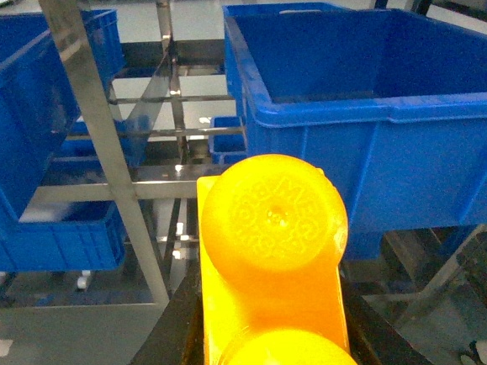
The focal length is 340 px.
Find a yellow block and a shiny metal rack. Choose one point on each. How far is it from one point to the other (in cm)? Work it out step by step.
Yellow block: pixel (273, 277), depth ≈ 6.4 cm
Shiny metal rack: pixel (99, 151), depth ≈ 46.6 cm
Difference across the image ≈ 20.2 cm
Depth difference = 46.6 - 6.4 = 40.2 cm
Distance = √(difference across the image² + depth difference²) = √(20.2² + 40.2²) = 45.0 cm
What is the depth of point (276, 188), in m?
0.065
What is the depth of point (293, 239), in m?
0.064
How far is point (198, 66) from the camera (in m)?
1.093
